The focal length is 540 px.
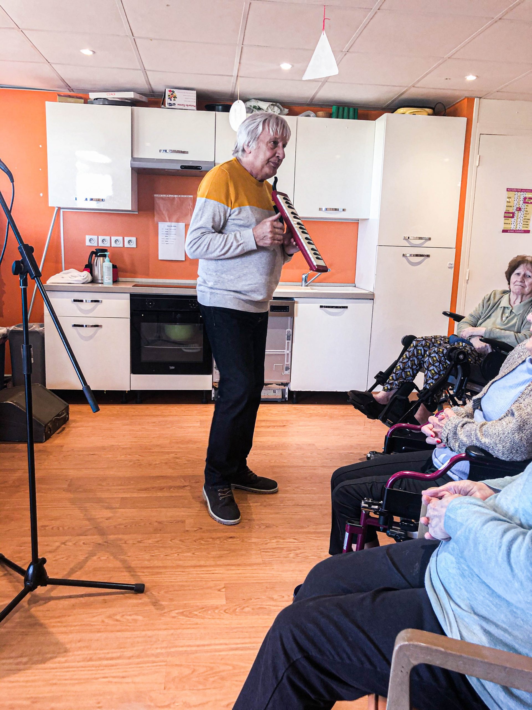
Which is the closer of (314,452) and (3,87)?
(314,452)

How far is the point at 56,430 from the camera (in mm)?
3223

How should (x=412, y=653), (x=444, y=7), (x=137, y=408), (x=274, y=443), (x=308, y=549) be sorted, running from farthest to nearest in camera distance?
(x=137, y=408) > (x=274, y=443) > (x=444, y=7) > (x=308, y=549) > (x=412, y=653)

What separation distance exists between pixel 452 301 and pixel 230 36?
8.21ft

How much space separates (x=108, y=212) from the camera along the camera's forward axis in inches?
167

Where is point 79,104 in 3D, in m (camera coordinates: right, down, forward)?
(-1.32, -1.76, 3.79)

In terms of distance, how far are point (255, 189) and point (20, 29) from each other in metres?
1.85

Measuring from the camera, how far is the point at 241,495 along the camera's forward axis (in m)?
2.47

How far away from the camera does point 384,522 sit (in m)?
1.36

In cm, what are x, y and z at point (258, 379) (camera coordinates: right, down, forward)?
(-3, 10, 230)

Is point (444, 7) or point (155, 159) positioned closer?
point (444, 7)

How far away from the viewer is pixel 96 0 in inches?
101

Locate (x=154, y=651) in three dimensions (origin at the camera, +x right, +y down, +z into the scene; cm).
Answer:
(-30, 81, 147)

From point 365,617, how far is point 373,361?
3284 millimetres

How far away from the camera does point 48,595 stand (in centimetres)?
170

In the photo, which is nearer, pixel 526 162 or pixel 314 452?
pixel 314 452

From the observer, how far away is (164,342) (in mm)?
3881

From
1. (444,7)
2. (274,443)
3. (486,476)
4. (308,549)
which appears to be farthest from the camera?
(274,443)

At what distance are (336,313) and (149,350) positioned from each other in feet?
4.58

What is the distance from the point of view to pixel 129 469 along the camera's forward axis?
8.88ft

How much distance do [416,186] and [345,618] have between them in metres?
3.63

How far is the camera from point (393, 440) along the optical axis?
1931 millimetres

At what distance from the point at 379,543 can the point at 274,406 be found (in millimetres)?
2182
